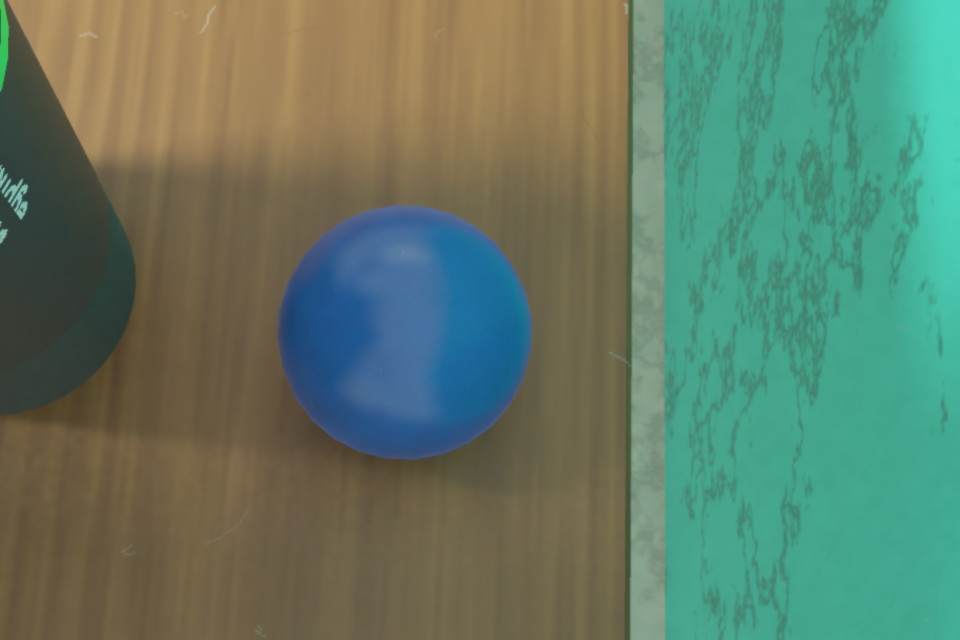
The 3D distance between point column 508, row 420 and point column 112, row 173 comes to 13.7 cm.
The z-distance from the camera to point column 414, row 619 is 38.8 cm.
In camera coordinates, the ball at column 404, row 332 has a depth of 34.3 cm.
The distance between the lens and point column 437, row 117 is 43.1 cm.
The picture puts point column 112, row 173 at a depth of 41.9 cm.
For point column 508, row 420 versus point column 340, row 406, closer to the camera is point column 340, row 406.
